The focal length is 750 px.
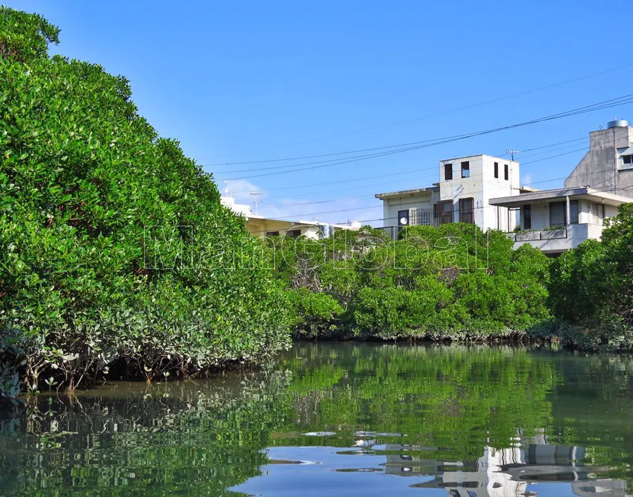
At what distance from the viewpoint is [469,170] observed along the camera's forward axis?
50.0 m

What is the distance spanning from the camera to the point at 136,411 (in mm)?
10922

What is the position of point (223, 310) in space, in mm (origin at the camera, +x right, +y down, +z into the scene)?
(-1878, 1254, 15141)

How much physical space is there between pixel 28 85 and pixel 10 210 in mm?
2443

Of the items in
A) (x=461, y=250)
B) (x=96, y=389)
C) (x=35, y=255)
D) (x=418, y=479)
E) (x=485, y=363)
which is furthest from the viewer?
(x=461, y=250)

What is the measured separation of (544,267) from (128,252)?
81.8 feet

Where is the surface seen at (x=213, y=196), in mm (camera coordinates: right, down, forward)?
(-2440, -1237, 17641)

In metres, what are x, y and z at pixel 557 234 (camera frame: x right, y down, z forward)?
(12.86, -0.74, 39.81)

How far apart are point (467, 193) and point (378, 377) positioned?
114 ft

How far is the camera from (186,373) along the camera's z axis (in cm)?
1562

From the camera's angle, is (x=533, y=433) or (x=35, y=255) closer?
(x=533, y=433)

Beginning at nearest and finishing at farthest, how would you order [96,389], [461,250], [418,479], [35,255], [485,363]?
[418,479]
[35,255]
[96,389]
[485,363]
[461,250]

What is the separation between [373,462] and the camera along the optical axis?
293 inches

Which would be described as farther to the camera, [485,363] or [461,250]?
[461,250]

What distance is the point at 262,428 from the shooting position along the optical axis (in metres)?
9.50

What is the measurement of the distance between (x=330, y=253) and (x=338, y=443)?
2808 centimetres

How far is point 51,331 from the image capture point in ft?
38.2

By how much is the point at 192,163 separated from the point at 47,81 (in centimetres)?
441

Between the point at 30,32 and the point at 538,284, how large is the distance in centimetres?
2418

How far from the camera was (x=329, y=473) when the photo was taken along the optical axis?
7008 mm

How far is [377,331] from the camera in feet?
107

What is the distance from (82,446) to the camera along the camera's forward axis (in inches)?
323

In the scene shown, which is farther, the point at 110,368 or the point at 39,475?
the point at 110,368
